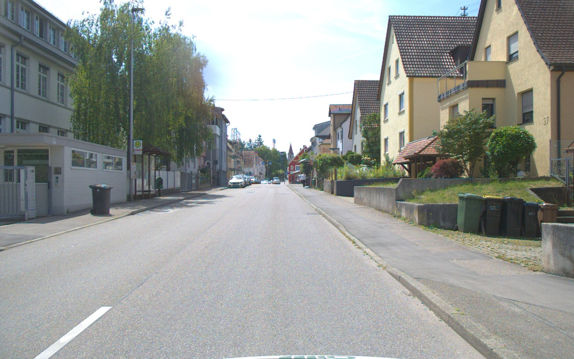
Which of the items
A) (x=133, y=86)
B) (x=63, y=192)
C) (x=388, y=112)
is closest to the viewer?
(x=63, y=192)

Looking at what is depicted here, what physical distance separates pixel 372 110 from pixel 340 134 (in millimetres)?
19998

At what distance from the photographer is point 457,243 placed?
9.99 meters

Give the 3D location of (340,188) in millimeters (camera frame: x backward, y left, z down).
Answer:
(-31989, -3251, 738)

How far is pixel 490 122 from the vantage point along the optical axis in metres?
21.0

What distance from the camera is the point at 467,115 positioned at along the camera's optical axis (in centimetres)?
2054

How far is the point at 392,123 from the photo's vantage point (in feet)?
129

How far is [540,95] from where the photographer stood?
779 inches

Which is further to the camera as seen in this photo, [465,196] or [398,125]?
[398,125]

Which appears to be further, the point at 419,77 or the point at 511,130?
the point at 419,77

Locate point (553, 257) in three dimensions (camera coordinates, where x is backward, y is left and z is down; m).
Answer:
(-6.96, -3.78, 1.11)

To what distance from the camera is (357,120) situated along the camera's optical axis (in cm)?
5504

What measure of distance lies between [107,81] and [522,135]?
66.1 ft

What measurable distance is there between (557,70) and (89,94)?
23.4 meters

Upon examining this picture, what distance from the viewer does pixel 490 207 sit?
13742 millimetres

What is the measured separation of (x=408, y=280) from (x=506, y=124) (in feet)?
60.3

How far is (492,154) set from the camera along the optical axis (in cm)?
1963

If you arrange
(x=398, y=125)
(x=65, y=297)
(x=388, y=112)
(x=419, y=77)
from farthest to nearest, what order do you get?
(x=388, y=112) > (x=398, y=125) > (x=419, y=77) > (x=65, y=297)

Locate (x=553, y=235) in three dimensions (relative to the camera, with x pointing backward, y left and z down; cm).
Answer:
(-695, -377, 81)

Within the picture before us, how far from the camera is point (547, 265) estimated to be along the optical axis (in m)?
7.08

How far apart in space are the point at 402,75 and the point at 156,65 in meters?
18.5

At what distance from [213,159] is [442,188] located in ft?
167
